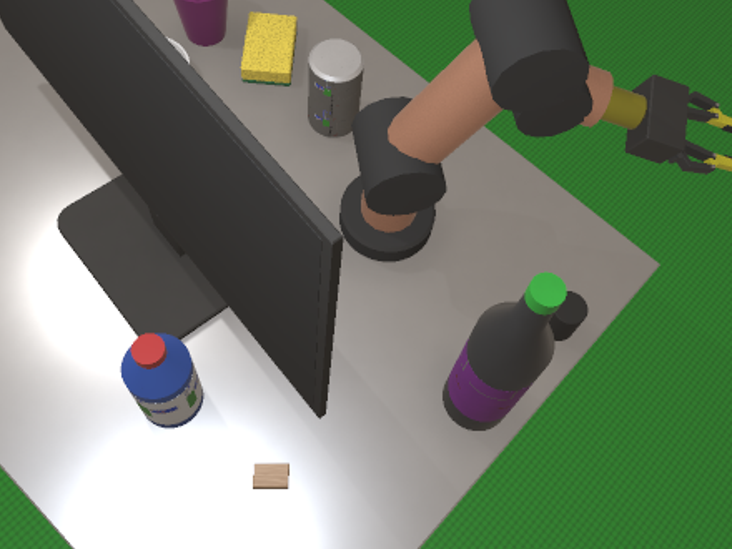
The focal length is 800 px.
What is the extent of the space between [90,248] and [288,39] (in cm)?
37.9

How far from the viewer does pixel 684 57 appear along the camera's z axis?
2310 millimetres

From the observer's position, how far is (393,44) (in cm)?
224.9

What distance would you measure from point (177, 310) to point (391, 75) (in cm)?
43.6

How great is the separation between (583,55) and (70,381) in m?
0.624

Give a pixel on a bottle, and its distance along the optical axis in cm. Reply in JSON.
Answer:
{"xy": [162, 380], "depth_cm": 76.2}

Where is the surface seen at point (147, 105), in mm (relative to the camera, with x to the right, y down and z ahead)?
(-163, -126, 602)

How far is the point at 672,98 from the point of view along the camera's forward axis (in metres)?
0.928

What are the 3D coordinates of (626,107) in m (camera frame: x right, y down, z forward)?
(0.301, -0.193, 0.914)

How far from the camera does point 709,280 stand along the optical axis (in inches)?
78.75

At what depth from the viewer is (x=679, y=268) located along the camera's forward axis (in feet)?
6.589

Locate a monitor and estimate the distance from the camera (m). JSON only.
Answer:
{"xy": [150, 140], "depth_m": 0.662}

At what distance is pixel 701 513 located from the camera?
175.4cm

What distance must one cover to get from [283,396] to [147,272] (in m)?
0.215

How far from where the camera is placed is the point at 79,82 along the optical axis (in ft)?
2.516

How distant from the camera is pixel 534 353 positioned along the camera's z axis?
70.3cm
